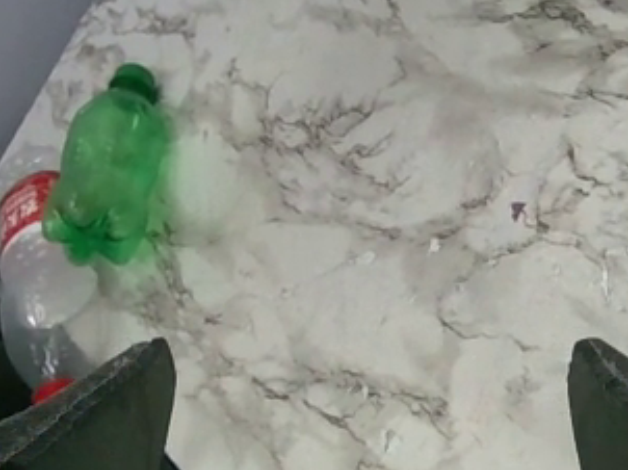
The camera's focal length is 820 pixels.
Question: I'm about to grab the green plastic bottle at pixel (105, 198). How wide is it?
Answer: 0.064 m.

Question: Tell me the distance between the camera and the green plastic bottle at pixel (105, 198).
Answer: 0.492 m.

